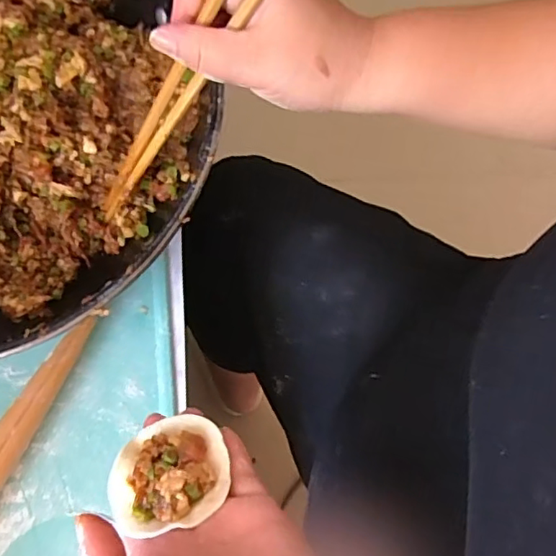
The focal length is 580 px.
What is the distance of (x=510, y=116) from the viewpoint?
34.0cm

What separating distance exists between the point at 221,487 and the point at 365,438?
0.095m

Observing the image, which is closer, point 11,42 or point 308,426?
point 11,42

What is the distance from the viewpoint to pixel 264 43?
0.300 meters

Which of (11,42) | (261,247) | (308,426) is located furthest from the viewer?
(261,247)

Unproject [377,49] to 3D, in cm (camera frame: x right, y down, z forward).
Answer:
(4.8, -11.4, 31.2)

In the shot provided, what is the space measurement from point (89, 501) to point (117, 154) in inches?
9.06

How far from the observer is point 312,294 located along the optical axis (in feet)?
1.507

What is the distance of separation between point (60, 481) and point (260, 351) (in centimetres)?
20.2

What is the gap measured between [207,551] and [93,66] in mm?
309

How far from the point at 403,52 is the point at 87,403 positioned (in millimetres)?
285

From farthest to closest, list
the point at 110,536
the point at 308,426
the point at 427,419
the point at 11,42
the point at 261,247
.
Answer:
the point at 261,247, the point at 308,426, the point at 11,42, the point at 427,419, the point at 110,536

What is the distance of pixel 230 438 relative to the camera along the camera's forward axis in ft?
0.925

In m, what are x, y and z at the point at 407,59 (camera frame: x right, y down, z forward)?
(0.064, -0.110, 0.315)

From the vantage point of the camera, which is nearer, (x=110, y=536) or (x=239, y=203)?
(x=110, y=536)

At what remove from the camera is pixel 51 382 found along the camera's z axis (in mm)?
363

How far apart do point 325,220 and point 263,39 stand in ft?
0.706

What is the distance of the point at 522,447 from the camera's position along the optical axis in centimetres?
19.9

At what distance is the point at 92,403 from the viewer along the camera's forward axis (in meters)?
0.379

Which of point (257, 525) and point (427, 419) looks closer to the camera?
point (257, 525)

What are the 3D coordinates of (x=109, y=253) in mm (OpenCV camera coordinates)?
(-119, -17, 401)

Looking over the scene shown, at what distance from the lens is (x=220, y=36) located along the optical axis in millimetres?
299

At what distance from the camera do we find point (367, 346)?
0.430 meters
